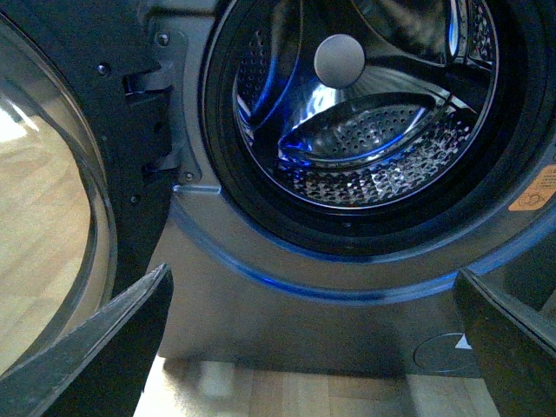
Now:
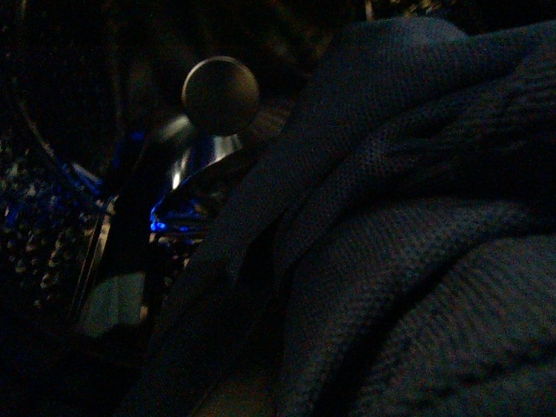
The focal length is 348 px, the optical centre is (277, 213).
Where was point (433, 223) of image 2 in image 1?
out of view
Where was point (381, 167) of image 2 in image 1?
out of view
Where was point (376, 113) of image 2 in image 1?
out of view
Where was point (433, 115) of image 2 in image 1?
out of view
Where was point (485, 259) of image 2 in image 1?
out of view
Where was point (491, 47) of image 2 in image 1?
out of view
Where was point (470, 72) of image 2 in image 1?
out of view
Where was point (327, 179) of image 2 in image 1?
out of view
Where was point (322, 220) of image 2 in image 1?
out of view
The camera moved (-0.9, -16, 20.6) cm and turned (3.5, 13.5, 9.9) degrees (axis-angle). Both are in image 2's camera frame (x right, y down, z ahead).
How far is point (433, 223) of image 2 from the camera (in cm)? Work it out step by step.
Same point in image 1: out of view, so can't triangulate
Depth by eye ≈ 5.3 cm
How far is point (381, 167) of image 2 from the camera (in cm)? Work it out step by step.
Same point in image 1: out of view, so can't triangulate
Depth by eye ≈ 5.7 cm
